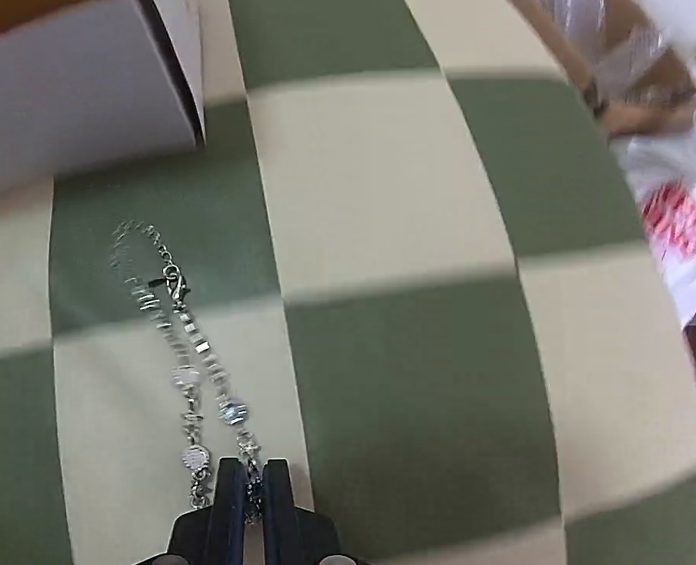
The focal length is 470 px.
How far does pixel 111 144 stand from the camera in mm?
138

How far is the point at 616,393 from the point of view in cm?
13.4

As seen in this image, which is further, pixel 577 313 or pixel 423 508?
pixel 577 313

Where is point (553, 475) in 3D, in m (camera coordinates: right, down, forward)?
(0.064, 0.054, 0.124)

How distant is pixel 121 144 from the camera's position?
14.0 centimetres

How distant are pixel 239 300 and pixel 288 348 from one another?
2.0 cm

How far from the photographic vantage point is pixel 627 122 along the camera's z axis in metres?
0.514

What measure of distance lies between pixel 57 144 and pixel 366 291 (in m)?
0.110

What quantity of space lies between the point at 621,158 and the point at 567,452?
1.745ft

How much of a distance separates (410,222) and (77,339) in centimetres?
10.9

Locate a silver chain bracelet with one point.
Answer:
(178, 330)

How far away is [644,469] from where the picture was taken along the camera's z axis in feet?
0.415

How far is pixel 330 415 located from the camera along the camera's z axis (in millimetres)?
126

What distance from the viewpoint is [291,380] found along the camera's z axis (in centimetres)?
12.8

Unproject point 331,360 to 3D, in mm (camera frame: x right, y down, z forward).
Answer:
(-5, 21, 130)

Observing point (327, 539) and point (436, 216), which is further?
point (436, 216)

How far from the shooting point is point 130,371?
0.125 metres

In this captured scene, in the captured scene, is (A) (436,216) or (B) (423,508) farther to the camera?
(A) (436,216)
